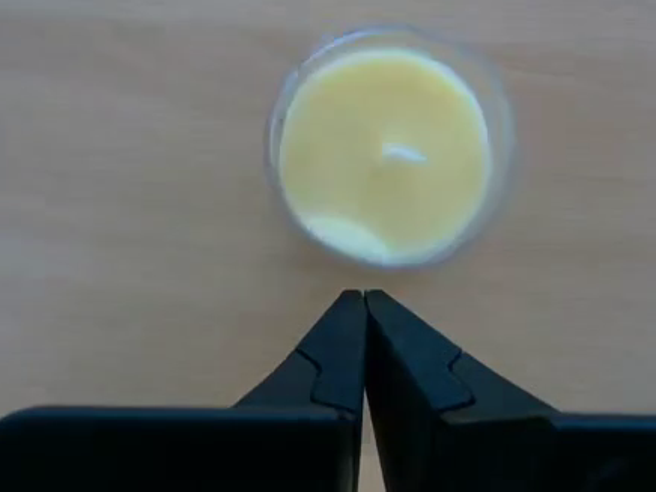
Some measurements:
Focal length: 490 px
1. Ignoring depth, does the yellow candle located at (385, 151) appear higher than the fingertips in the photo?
Yes.
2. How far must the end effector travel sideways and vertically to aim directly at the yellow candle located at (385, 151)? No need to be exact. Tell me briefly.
Go 0.01 m right and 0.03 m up.
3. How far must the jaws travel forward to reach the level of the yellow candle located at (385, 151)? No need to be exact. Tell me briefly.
About 0.01 m.
